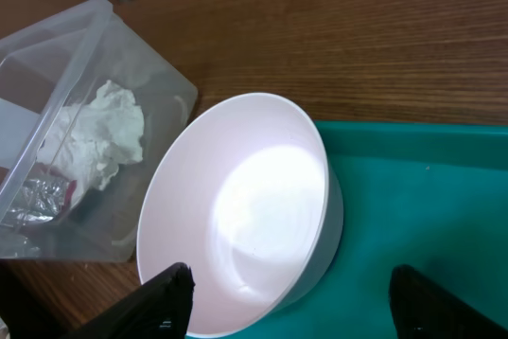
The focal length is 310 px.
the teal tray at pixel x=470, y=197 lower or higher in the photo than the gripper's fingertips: Higher
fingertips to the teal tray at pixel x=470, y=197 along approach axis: 0.049 meters
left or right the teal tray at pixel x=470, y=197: Right
